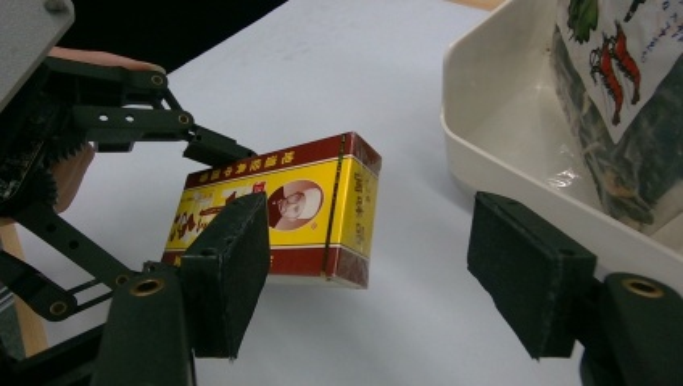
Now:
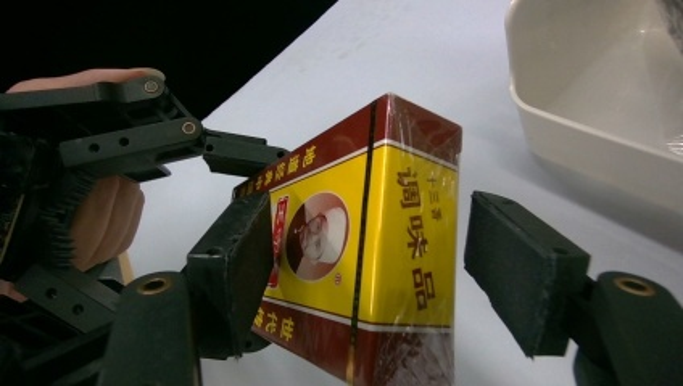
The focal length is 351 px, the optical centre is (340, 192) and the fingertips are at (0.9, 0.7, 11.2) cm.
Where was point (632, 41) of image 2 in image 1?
[531, 93]
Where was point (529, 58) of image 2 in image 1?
[457, 94]
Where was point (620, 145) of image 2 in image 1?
[518, 176]
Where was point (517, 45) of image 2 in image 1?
[449, 81]
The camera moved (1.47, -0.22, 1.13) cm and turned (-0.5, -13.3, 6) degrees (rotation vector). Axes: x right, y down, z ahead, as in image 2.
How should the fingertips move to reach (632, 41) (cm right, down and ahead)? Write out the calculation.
Same point in image 1: (531, 93)
Lens distortion: small
With the camera's turn undone = (531, 93) rotated by (0.5, 13.3, -6) degrees = (640, 44)
Shift in x = 640 - 632 = 8 px, too small to triangulate
Estimated depth ≈ 23.1 cm
Right of the camera ≈ 19.4 cm
Down from the camera ≈ -10.1 cm
From the fingertips = (right, down, depth) - fingertips = (19.4, -10.1, 23.1) - (0.9, 0.7, 11.2) = (18.5, -10.8, 11.9) cm
Between the fingers? no
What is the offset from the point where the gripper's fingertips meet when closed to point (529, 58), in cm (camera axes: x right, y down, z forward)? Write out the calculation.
Same point in image 1: (457, 94)
Lens distortion: small
With the camera's turn undone = (457, 94) rotated by (0.5, 13.3, -6) degrees = (544, 62)
Shift in x = 544 - 529 = 15 px
Pixels from centre = 544 - 340 = 204 px
Depth = (focal length · move right - pixels from centre · move ahead) / shift = (351 · 1.47 - 204 · 1.13) / 15 = (515.97 - 230.52) / 15 = 285.45 / 15 = 19.0 cm
Right of the camera = (x - centre x) · depth / focal length = (529 - 340) · 19.0 / 351 = 10.2 cm
Down from the camera = (y - centre y) · depth / focal length = (58 - 192) · 19.0 / 351 = -7.3 cm
From the fingertips = (right, down, depth) - fingertips = (10.2, -7.3, 19.0) - (0.9, 0.7, 11.2) = (9.3, -8.0, 7.8) cm
Between the fingers? no
